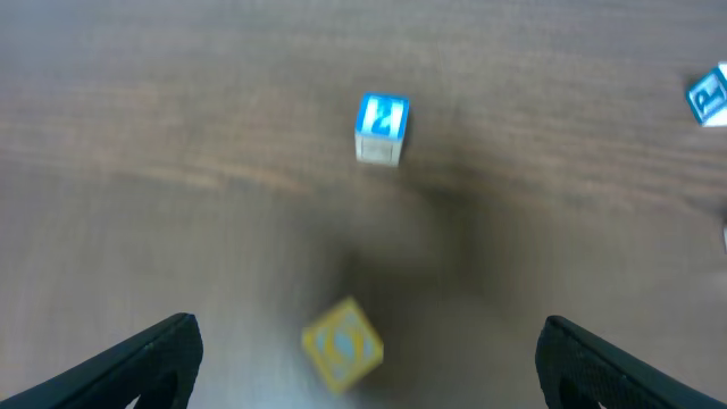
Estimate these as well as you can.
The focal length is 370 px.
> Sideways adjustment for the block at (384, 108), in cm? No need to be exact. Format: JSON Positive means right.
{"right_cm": 1}
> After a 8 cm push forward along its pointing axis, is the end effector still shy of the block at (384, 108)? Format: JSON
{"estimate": true}
